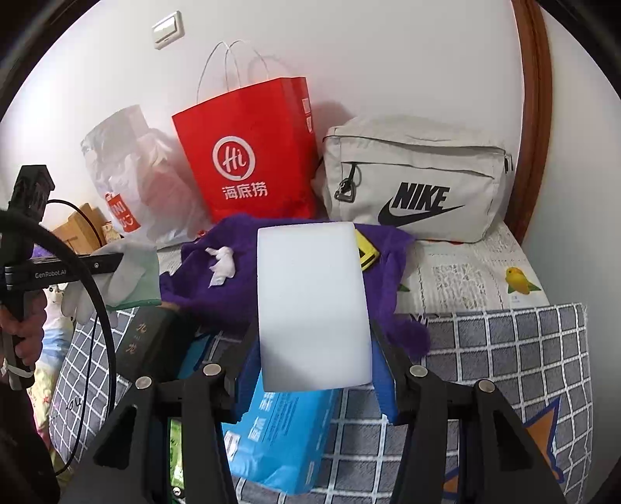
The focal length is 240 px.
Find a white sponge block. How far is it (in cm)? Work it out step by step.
Position in the image: (313, 317)
Edge pixels: (258, 311), (365, 302)
Span in the image = sqrt((365 - 258)^2 + (311 - 302)^2) = 107 px
Real span ≈ 4.7 cm
Distance = focal length * real span / span in the image = 240 * 4.7 / 107 = 10.5 cm
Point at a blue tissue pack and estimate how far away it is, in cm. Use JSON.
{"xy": [274, 448], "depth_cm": 14.1}
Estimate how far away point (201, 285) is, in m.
0.36
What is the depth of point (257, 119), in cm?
31.1
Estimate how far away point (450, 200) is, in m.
0.32
